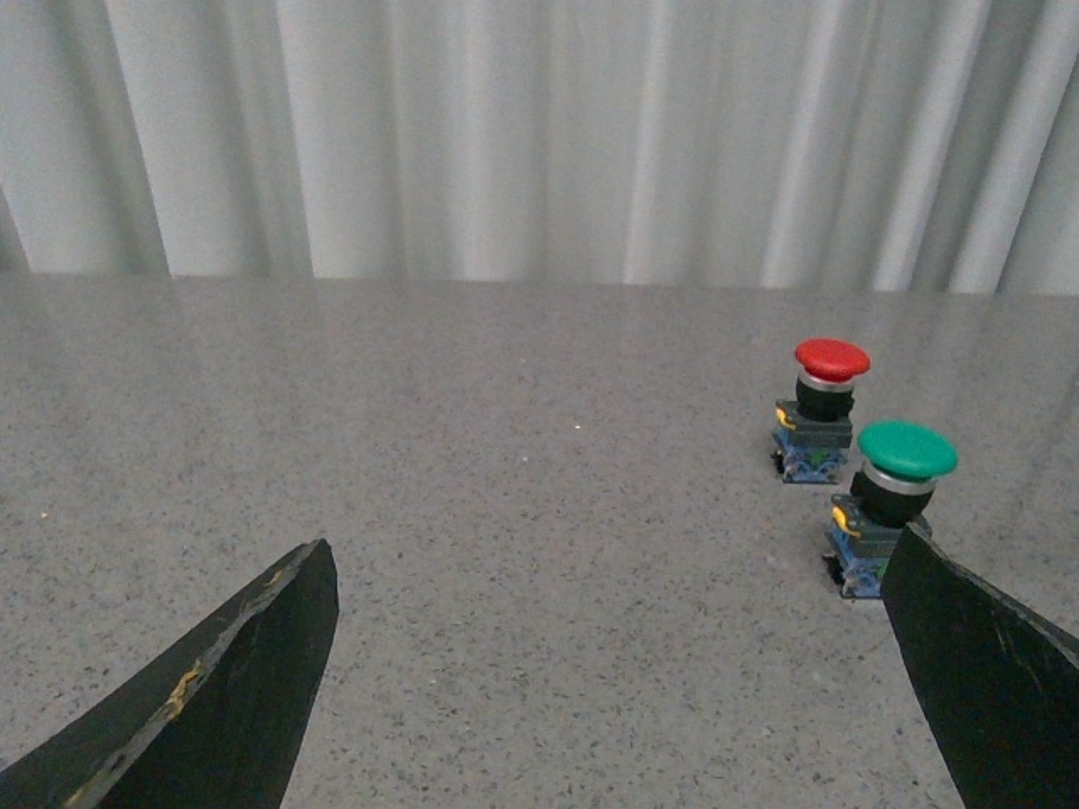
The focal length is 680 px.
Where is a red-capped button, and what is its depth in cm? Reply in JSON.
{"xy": [833, 361], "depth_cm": 34.9}
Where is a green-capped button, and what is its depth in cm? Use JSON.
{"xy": [907, 450], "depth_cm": 27.0}
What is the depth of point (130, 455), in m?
0.396
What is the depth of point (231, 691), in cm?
7.1
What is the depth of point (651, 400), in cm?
46.8
